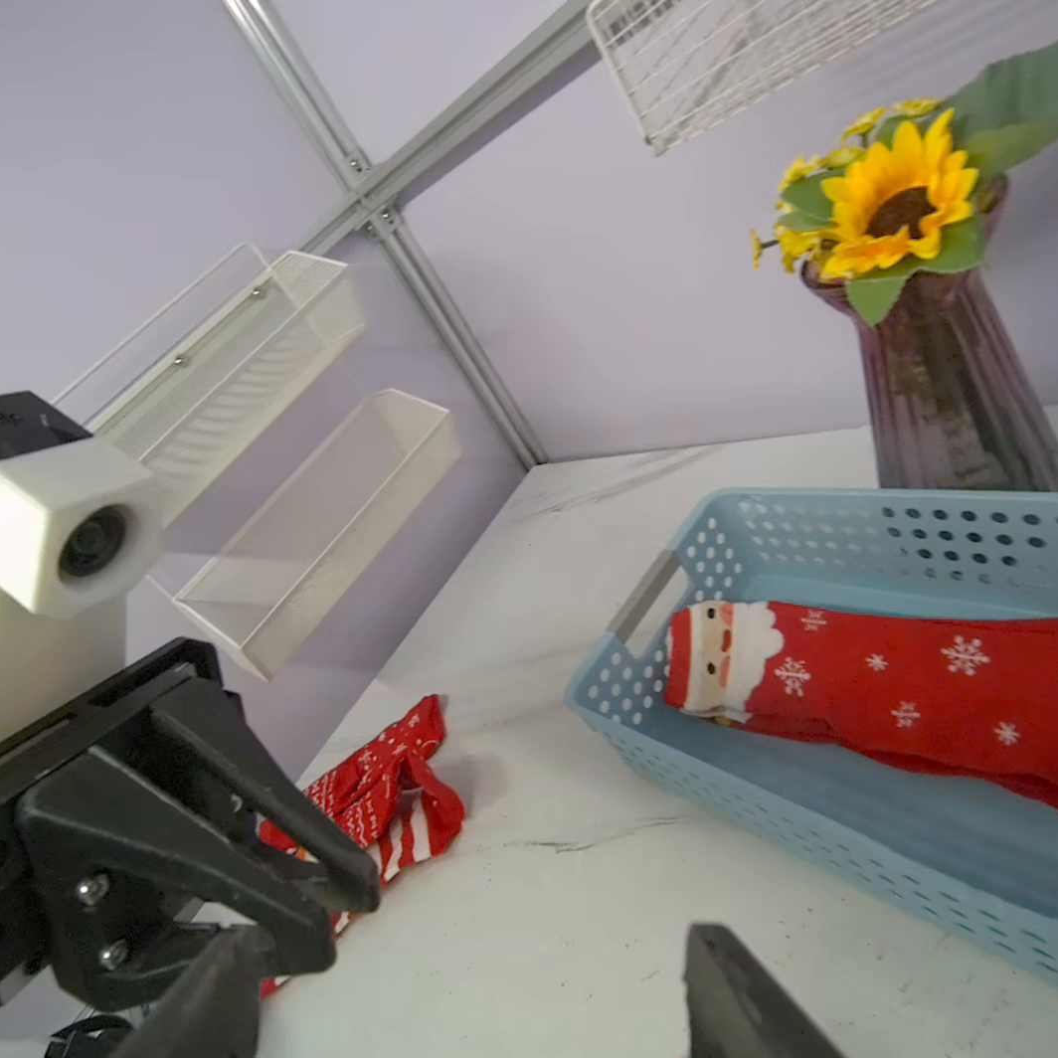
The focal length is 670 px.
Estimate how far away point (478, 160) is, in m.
0.701
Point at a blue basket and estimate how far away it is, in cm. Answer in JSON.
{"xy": [1035, 880], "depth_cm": 31.7}
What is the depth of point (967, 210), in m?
0.300
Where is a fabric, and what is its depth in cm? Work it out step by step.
Pixel: (1022, 706)
Endpoints: (894, 765), (930, 619)
Apparent size = sqrt((930 - 894)**2 + (765 - 619)**2) = 150 px
Real size ~ 8.4 cm
Depth = focal length * real size / apparent size = 670 * 8.4 / 150 = 37.5 cm
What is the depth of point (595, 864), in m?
0.466
